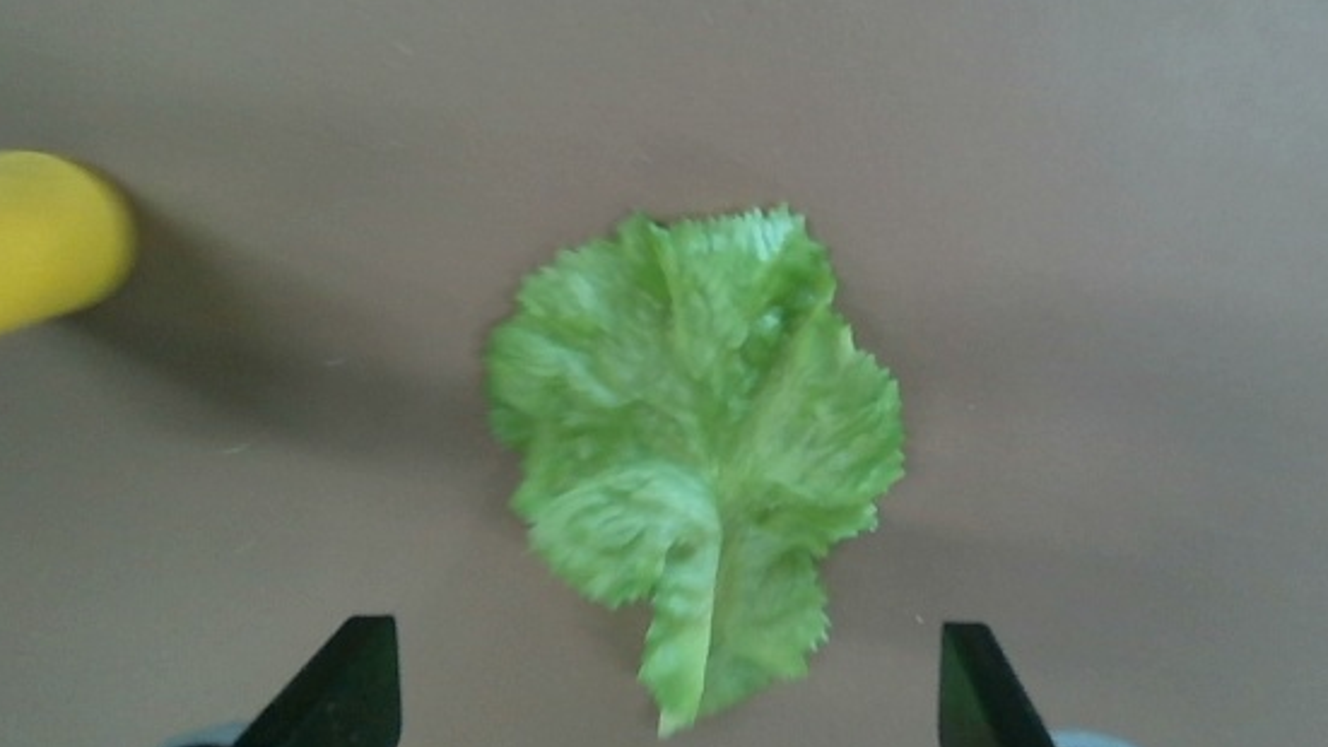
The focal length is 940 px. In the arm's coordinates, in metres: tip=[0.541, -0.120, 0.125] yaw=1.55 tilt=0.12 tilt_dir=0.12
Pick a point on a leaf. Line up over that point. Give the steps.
Leaf: at (697, 446)
Where the gripper would land: (691, 421)
Error right in the image ≈ 0.002 m
Error up in the image ≈ -0.008 m
Image right, in the arm's axes = (cos(yaw), sin(yaw)) = (cos(1.55), sin(1.55)) = (0.021, 1.000)
Image up, in the arm's axes = (-sin(yaw), cos(yaw)) = (-1.000, 0.021)
Move = error right * image right + error up * image up = 0.002 * (0.021, 1.000) + (-0.008) * (-1.000, 0.021) = (0.008, 0.002) m
Goal = tip + move = (0.541, -0.120) + (0.008, 0.002) = (0.549, -0.118) m
Distance to move = sqrt(0.008^2 + 0.002^2) = 0.008 m
Lined up before the move (within 0.02 m)? 0.008 < 0.02, so yes
